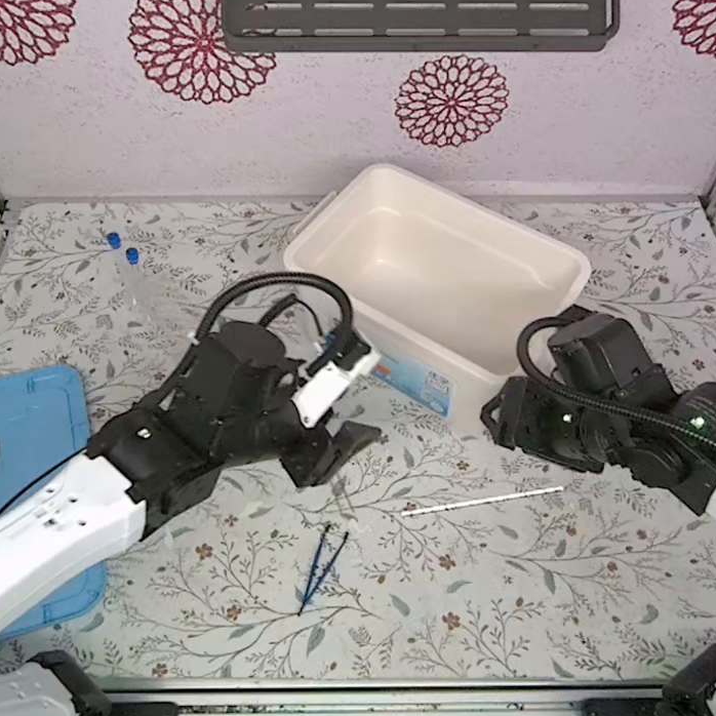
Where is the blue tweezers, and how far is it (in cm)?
(314, 580), 85.7 cm
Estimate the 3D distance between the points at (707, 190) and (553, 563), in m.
0.716
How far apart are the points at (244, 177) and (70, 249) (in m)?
0.297
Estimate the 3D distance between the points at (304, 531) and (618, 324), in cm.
47.6
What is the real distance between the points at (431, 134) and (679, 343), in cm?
47.6
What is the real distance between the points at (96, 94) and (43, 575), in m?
0.802
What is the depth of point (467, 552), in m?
0.882
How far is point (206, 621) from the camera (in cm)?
83.3
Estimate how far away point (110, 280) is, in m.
1.135
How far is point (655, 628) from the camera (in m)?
0.832
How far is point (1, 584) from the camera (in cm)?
46.1
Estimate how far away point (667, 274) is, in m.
1.154
